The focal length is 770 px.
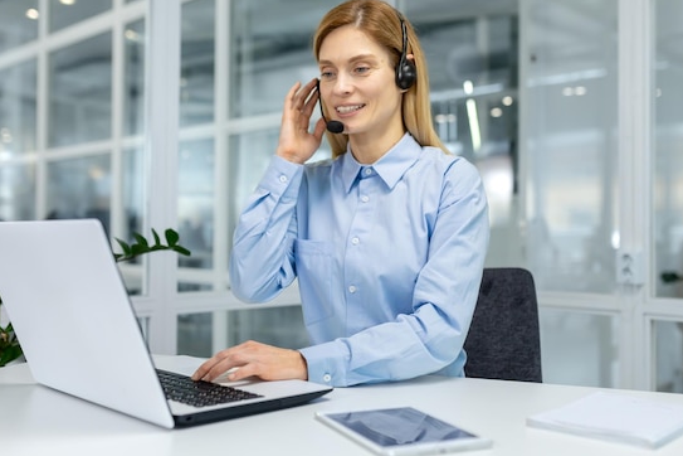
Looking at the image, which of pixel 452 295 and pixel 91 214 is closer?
pixel 452 295

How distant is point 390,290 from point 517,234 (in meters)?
1.92

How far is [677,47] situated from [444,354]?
6.73 ft

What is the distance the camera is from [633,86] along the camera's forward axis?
2.96 metres

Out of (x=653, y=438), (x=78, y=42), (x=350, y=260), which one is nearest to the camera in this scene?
(x=653, y=438)

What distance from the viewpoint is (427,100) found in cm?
176

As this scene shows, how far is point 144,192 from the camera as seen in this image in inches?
111

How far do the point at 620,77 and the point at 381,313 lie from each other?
6.06 ft

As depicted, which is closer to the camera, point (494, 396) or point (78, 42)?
point (494, 396)

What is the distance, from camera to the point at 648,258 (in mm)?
2956

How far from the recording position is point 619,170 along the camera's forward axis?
299 centimetres

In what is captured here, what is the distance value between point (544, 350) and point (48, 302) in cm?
259

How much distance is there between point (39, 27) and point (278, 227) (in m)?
1.42

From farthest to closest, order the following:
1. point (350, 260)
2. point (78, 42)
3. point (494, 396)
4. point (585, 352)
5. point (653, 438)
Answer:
point (585, 352) > point (78, 42) > point (350, 260) > point (494, 396) > point (653, 438)

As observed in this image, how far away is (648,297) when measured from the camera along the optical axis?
9.66 ft

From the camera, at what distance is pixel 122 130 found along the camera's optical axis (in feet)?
9.19

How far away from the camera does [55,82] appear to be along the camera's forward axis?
2.63m

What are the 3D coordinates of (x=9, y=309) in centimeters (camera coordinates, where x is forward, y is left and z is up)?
(125, 54, -13)

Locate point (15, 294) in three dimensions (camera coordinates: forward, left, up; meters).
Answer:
(1.19, 0.50, -0.10)

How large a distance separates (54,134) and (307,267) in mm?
1326

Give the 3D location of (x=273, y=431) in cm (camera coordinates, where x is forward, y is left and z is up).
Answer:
(101, 9, -26)

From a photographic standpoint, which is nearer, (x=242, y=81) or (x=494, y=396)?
(x=494, y=396)

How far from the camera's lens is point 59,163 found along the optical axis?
2.63 metres
